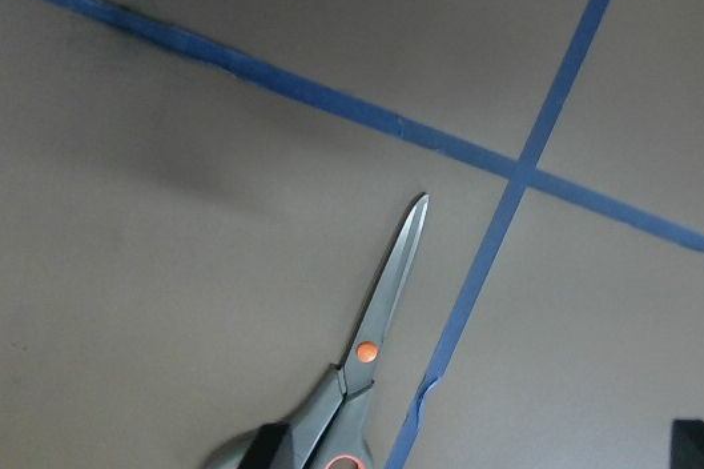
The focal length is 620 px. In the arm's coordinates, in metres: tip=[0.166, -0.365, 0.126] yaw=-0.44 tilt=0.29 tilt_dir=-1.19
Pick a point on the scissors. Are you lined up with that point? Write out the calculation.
Scissors: pixel (326, 429)
Spot straight below the gripper: (391, 251)
Gap right in the picture ~ -0.036 m
Gap up in the picture ~ -0.090 m
Picture right, in the arm's axes = (cos(yaw), sin(yaw)) = (cos(-0.44), sin(-0.44)) = (0.905, -0.426)
Picture up, in the arm's axes = (-sin(yaw), cos(yaw)) = (0.426, 0.905)
Move = gap right * picture right + gap up * picture up = -0.036 * (0.905, -0.426) + (-0.090) * (0.426, 0.905) = (-0.071, -0.066) m
New position = tip + move = (0.166, -0.365) + (-0.071, -0.066) = (0.095, -0.431) m
Distance to move = sqrt((-0.071)**2 + (-0.066)**2) = 0.097 m
Lined up (within 0.02 m)? 0.097 >= 0.02, so no
